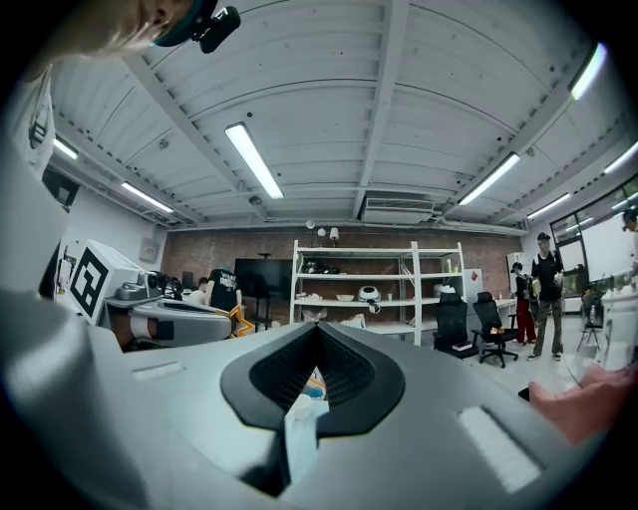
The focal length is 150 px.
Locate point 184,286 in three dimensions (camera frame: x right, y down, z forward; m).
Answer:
(-3.306, 0.867, 2.956)

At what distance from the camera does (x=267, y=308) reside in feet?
8.796

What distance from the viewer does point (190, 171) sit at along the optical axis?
1.878 meters

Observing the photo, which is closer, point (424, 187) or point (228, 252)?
point (424, 187)

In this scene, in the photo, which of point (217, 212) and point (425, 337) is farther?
point (217, 212)

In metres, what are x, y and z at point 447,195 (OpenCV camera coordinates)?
(2.165, -0.942, 2.025)

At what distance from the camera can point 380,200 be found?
2349 millimetres

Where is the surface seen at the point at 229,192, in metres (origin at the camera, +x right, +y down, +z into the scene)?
(-1.684, -1.106, 2.509)

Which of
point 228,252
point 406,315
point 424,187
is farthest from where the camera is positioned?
point 228,252

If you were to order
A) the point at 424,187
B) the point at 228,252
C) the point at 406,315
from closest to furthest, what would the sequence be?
the point at 424,187 < the point at 406,315 < the point at 228,252

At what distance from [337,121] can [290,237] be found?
2357 millimetres

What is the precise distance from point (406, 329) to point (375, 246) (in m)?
1.641

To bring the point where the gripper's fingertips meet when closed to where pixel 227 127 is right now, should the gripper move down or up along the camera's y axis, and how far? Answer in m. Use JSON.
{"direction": "up", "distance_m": 1.144}

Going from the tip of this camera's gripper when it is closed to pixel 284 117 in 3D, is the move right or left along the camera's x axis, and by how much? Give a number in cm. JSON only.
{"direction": "left", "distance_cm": 35.0}

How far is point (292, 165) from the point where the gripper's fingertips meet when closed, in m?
2.275

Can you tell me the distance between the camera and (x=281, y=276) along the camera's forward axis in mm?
2605

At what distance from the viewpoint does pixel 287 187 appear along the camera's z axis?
2.379 m

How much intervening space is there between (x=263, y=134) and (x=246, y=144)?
15.95 inches

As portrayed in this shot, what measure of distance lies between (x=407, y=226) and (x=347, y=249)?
1.573 metres

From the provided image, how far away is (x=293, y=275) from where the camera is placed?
2301 millimetres

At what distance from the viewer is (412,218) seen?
2.661 metres

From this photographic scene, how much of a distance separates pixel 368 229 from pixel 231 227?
3.150m

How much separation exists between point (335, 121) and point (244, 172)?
60.80 inches

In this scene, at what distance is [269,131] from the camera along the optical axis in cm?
140.7

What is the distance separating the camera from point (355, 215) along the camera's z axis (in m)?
2.970

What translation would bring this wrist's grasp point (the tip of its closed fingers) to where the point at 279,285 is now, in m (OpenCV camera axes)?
(-0.688, 0.548, 2.472)

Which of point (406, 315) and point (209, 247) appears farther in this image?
point (209, 247)
